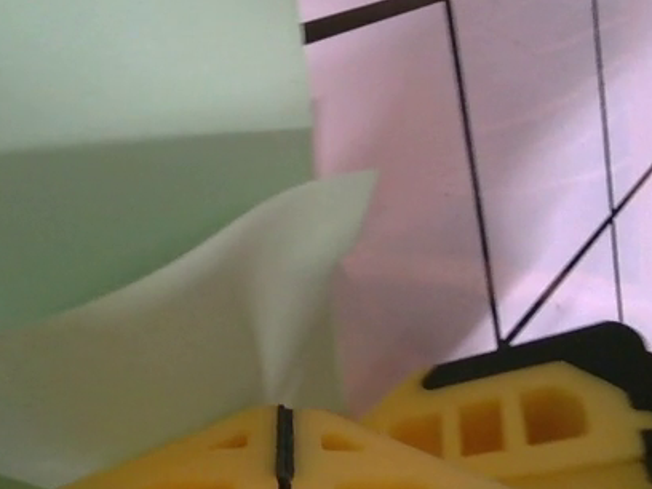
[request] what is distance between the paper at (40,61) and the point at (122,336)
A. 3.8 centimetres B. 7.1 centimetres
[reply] A. 3.8 centimetres
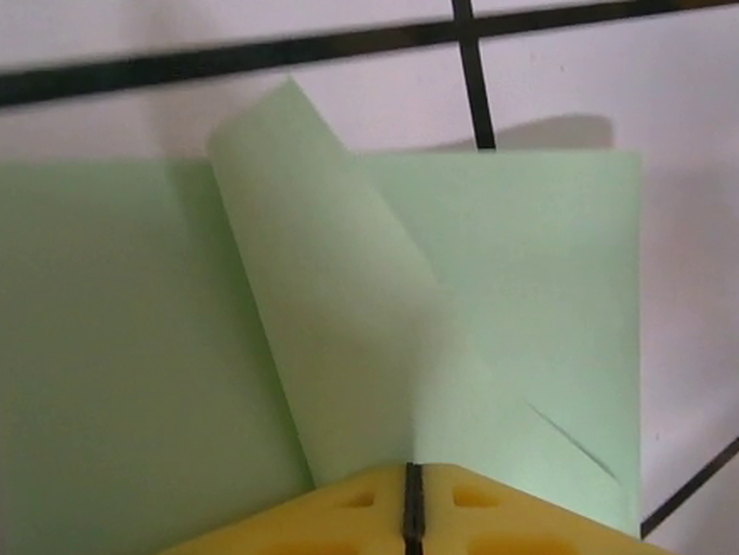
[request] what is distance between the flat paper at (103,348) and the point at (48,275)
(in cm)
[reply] 1.0 centimetres
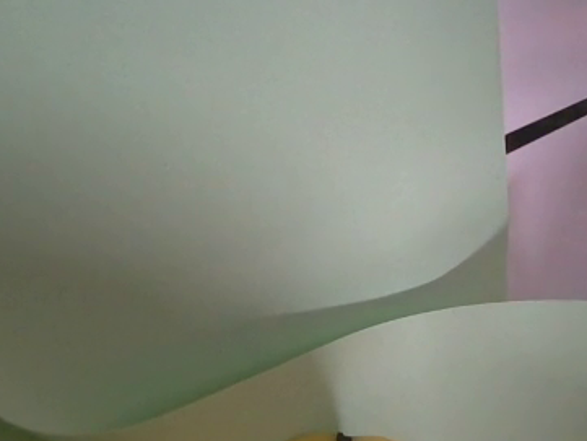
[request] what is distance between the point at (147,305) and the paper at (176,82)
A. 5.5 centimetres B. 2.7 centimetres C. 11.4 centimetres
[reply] B. 2.7 centimetres
